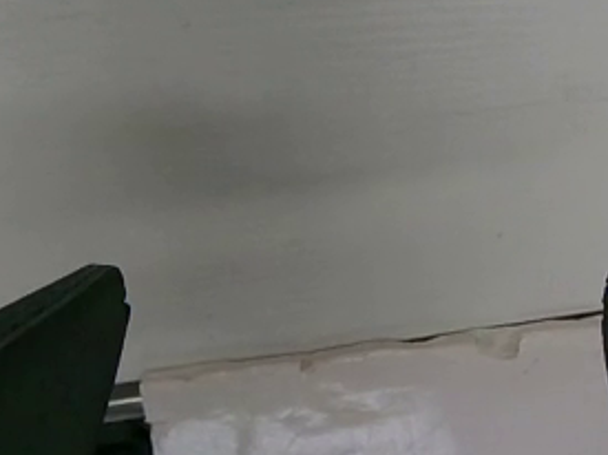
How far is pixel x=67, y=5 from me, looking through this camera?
Maybe 0.251 meters.

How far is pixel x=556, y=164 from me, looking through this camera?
Maybe 0.296 meters.

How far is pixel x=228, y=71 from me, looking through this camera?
Maybe 0.266 meters.

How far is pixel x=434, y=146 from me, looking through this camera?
Maybe 0.287 meters.

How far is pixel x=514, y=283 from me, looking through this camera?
Maybe 0.323 meters.

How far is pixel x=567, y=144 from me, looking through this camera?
Maybe 0.292 meters.

